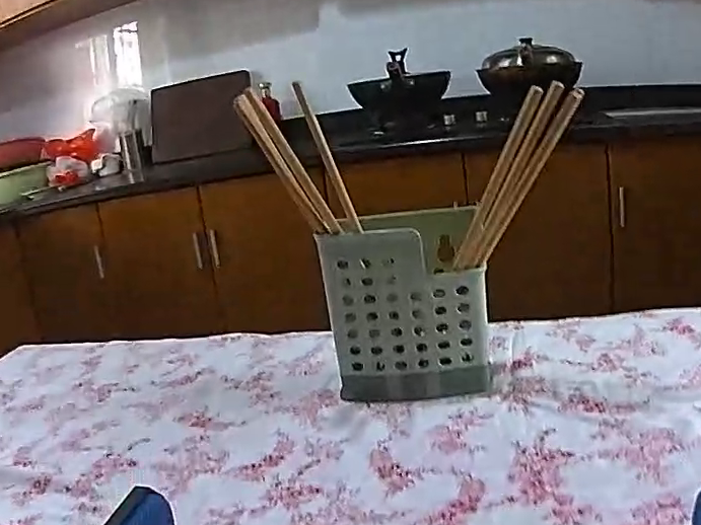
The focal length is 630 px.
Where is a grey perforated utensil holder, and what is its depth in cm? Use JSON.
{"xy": [405, 320], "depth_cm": 49.5}
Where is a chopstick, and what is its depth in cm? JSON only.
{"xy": [264, 124], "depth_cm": 43.7}
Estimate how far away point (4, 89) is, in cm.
222.3
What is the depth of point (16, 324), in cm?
177.4
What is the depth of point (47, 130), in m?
2.259
